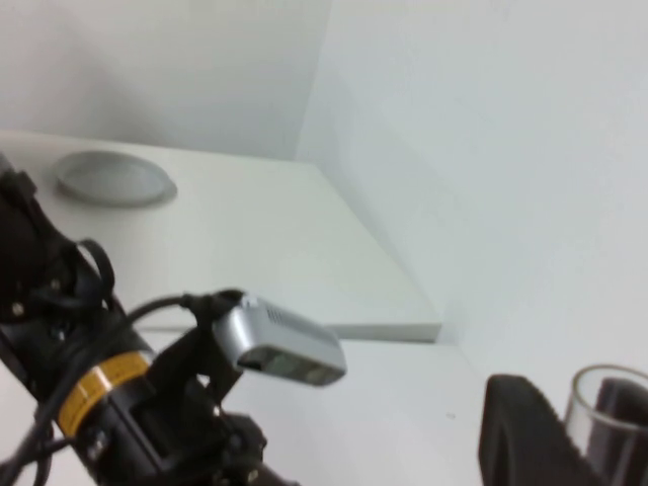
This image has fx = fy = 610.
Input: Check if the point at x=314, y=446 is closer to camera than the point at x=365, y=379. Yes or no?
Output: Yes.
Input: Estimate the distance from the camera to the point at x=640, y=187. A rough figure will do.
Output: 64 cm.
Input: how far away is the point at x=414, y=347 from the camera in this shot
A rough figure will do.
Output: 89 cm.
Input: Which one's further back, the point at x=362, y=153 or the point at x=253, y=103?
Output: The point at x=253, y=103.
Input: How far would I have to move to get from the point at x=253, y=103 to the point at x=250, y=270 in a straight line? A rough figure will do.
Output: 84 cm.
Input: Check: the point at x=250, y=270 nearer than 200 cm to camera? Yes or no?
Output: Yes.
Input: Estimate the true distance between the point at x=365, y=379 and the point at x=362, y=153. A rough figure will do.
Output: 62 cm.
